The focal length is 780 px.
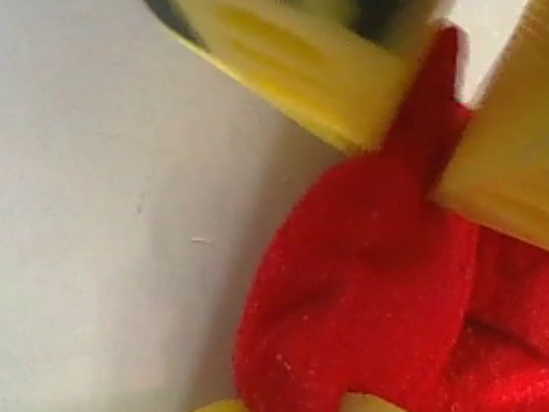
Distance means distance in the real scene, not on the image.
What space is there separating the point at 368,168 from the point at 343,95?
2.5cm

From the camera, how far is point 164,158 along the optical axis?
0.10 metres

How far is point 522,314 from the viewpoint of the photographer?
4.10 inches

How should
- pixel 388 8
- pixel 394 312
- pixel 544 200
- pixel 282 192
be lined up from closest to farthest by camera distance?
pixel 388 8 < pixel 544 200 < pixel 394 312 < pixel 282 192

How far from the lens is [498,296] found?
0.340 feet

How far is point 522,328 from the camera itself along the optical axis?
0.341 feet

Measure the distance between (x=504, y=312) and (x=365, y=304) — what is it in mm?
29

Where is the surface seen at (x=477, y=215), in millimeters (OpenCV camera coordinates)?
(23, 1, 86)

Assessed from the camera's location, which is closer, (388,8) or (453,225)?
(388,8)

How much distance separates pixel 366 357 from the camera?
84 mm

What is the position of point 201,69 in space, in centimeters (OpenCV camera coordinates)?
(-1.0, -1.8, 10.4)

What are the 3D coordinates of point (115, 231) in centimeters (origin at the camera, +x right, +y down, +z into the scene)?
(-2.0, 0.3, 9.7)

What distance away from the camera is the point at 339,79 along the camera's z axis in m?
0.06

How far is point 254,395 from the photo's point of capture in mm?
81

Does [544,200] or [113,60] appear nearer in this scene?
[544,200]

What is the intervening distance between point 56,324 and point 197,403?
0.02m

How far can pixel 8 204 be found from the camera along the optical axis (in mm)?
93

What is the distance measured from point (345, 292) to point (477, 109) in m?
0.03

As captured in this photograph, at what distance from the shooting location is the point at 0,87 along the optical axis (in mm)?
94

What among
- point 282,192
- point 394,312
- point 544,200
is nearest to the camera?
point 544,200

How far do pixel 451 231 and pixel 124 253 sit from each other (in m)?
0.04

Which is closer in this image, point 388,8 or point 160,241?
point 388,8

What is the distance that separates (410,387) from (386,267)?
0.02m
